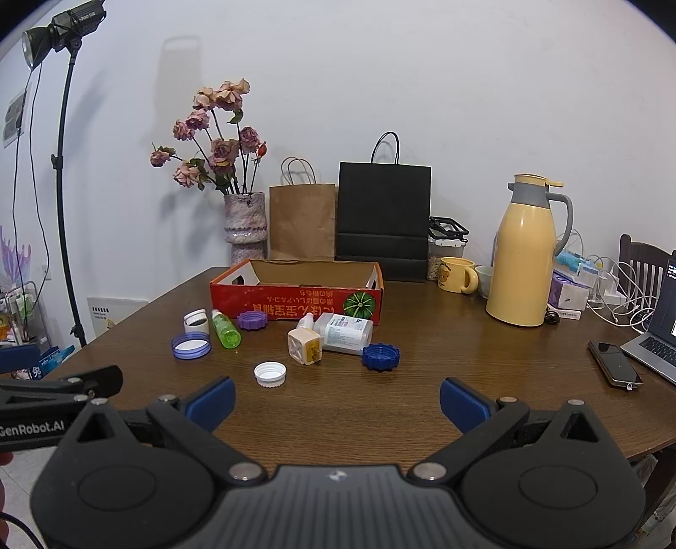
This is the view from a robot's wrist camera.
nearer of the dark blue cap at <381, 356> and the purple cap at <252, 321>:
the dark blue cap
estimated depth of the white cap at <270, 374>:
38.9 centimetres
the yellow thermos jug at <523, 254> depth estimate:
53.5 centimetres
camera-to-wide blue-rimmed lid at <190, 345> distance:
46.6 centimetres
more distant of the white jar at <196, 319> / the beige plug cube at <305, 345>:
the white jar
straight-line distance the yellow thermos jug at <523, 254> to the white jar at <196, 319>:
61.6 centimetres
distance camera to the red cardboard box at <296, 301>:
56.6 centimetres
